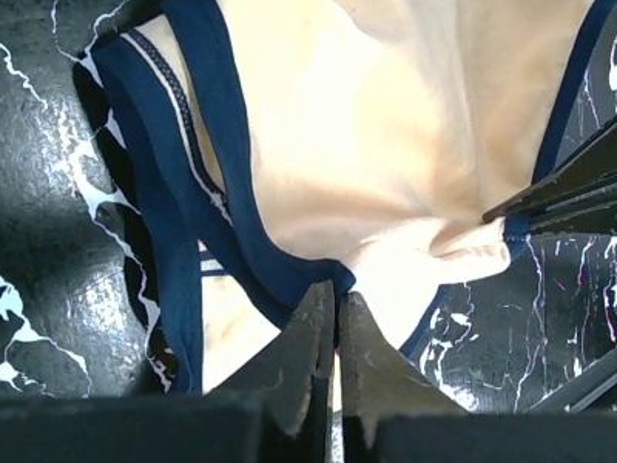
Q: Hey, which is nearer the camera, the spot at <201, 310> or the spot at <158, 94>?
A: spot at <158, 94>
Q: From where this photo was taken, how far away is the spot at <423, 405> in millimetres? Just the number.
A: 77
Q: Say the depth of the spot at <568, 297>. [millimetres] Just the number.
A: 346
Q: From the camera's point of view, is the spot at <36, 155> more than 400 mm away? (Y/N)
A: N
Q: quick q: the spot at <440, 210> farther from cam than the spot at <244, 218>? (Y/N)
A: Y
